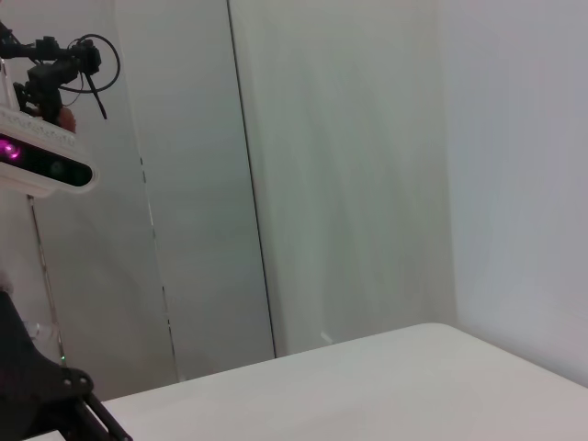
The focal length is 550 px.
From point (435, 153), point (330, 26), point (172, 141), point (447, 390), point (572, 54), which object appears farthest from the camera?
point (172, 141)

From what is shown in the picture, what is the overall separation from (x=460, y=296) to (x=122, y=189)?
4.636 ft

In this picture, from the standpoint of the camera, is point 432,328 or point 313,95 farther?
point 313,95

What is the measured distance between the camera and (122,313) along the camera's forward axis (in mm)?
1945

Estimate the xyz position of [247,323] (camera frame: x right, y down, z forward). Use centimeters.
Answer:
(-19.5, 37.8, 206.8)

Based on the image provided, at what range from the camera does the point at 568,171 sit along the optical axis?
0.548 metres

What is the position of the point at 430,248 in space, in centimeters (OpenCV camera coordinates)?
(24.9, 5.0, 106.5)

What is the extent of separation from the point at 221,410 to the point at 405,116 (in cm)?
69.2

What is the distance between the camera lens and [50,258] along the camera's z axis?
186.1 centimetres

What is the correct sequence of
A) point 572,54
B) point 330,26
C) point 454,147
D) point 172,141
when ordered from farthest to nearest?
point 172,141 → point 330,26 → point 454,147 → point 572,54

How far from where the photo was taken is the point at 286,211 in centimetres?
174.3

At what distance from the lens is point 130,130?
1863mm

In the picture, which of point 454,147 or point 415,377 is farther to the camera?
point 454,147

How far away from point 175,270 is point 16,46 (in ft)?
2.973

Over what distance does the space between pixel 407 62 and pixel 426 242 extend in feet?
1.115

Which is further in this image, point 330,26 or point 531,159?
point 330,26

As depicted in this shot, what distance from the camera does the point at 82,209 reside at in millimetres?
1863

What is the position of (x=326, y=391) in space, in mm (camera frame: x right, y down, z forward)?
(29, 185, 610)

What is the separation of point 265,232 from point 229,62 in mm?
602

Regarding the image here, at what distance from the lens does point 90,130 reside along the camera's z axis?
6.002 feet

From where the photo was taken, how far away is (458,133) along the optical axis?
2.275ft

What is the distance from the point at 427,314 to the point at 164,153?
114.9cm

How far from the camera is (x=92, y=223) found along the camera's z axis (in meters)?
1.878
